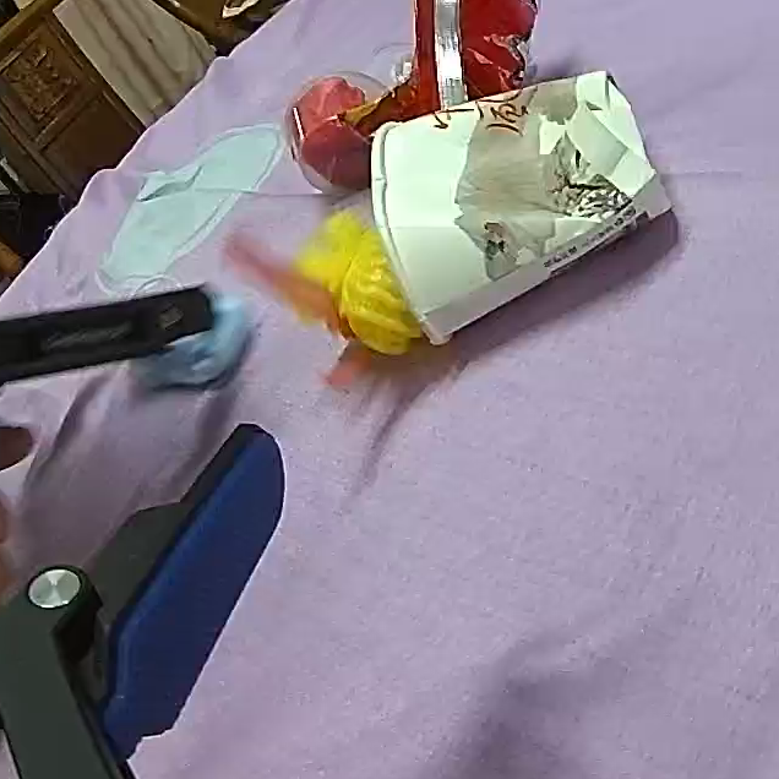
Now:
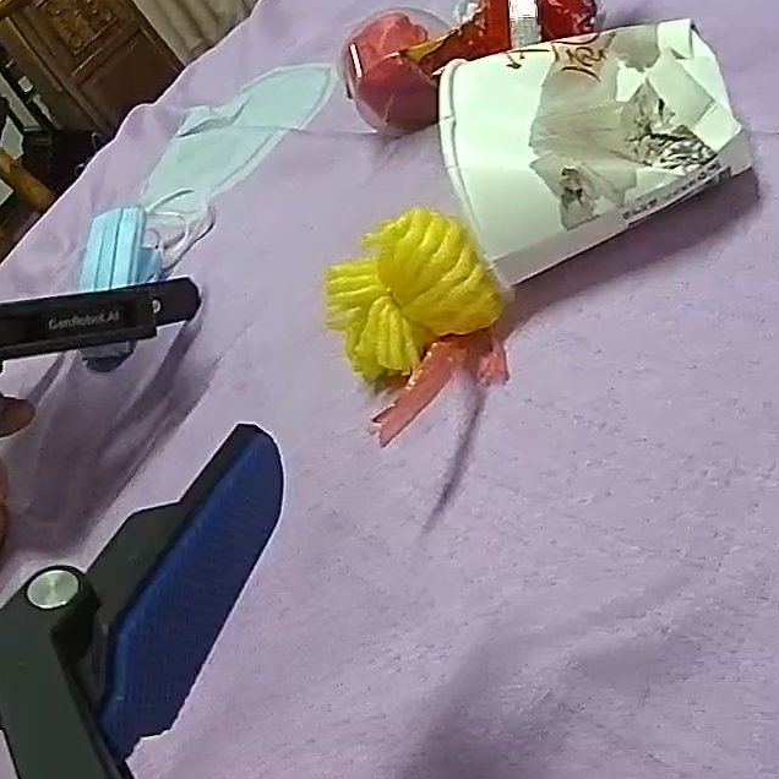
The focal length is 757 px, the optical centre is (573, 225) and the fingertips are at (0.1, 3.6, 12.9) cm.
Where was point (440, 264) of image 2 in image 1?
[385, 313]
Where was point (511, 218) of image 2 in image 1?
[438, 273]
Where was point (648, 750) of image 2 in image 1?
[584, 768]
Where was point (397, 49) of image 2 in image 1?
[336, 112]
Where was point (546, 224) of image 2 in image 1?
[472, 277]
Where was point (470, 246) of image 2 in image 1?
[404, 301]
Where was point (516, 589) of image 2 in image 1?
[457, 623]
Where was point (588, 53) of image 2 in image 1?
[511, 109]
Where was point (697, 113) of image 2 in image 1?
[612, 162]
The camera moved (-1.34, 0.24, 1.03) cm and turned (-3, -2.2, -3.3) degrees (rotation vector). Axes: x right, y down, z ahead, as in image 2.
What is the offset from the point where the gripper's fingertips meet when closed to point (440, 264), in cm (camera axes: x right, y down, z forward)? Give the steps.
Match in image 1: (385, 313)
Lens distortion: too large to triangulate
Estimated depth ≈ 21.1 cm
Right of the camera = (x - centre x) · depth / focal length = (440 - 573) · 21.1 / 757 = -3.7 cm
Down from the camera = (y - centre y) · depth / focal length = (264 - 225) · 21.1 / 757 = 1.1 cm
Offset = (right, down, depth) - fingertips = (-3.7, 1.1, 21.1) - (0.1, 3.6, 12.9) = (-3.8, -2.5, 8.2) cm
Between the fingers? no
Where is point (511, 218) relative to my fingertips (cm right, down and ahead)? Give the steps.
Match in image 1: (438, 273)
Lens distortion: small
Corrected for the turn = (438, 273) rotated by (3, 2.2, 3.3) degrees = (467, 226)
Shift in x = 467 - 511 = -44 px
Pixels from centre = 467 - 573 = -106 px
Depth = (focal length · move right - pixels from centre · move ahead) / shift = (757 · (-1.34) - (-106) · 1.03) / (-44) = (-1014.38 - (-109.18)) / (-44) = -905.2 / (-44) = 20.6 cm
Right of the camera = (x - centre x) · depth / focal length = (511 - 573) · 20.6 / 757 = -1.7 cm
Down from the camera = (y - centre y) · depth / focal length = (218 - 225) · 20.6 / 757 = -0.2 cm
Offset = (right, down, depth) - fingertips = (-1.7, -0.2, 20.6) - (0.1, 3.6, 12.9) = (-1.8, -3.8, 7.7) cm
Between the fingers? no
